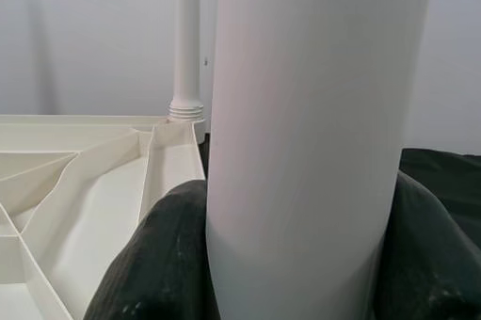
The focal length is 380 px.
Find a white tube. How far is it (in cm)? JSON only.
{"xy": [322, 10], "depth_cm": 5.4}
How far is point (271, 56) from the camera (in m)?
0.057
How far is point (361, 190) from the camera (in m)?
0.060
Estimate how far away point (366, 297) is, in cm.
6.9
